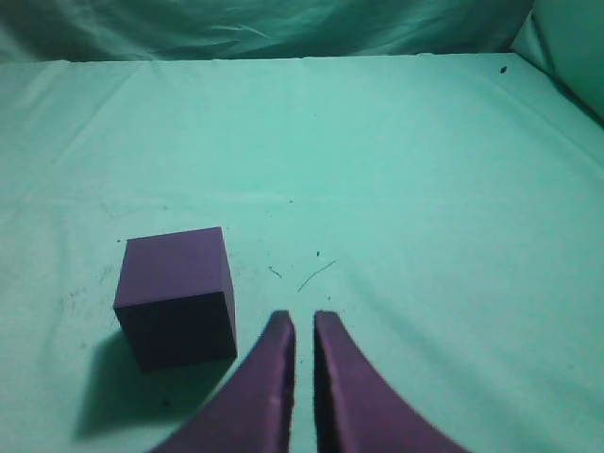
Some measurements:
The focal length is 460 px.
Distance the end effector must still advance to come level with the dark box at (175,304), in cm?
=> 9.7
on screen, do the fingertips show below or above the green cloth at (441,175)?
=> Below.
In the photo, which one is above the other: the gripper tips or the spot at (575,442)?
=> The gripper tips.
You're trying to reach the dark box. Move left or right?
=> left
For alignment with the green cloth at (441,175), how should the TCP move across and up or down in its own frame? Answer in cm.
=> 13.0 right; 6.9 down
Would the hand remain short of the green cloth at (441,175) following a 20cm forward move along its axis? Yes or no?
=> Yes.
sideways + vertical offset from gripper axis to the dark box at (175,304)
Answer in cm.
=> 6.2 left; 6.9 down
